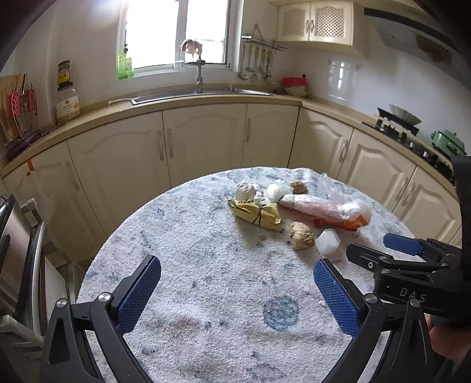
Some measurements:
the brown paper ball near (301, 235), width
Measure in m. Something like 0.030 m.
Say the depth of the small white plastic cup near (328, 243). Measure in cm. Close to 20.5 cm.
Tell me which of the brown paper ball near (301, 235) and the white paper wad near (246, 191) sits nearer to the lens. The brown paper ball is closer.
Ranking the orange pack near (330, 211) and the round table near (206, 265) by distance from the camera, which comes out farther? The orange pack, it's more distant.
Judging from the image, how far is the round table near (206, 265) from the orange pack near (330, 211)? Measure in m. About 0.177 m, straight-line.
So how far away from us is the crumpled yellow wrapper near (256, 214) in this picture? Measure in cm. Maybe 24.0 cm.
